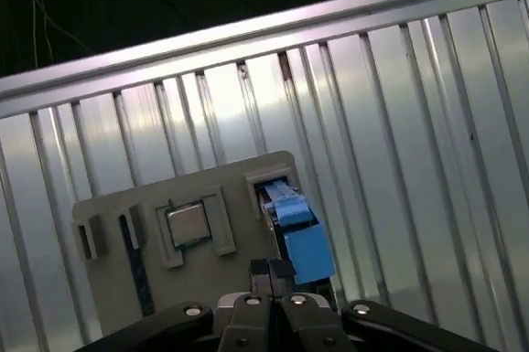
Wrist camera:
small square processor chip visible? (yes/no)
=> Yes.
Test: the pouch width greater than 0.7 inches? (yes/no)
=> Not found.
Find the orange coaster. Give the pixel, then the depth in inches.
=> Not in view.
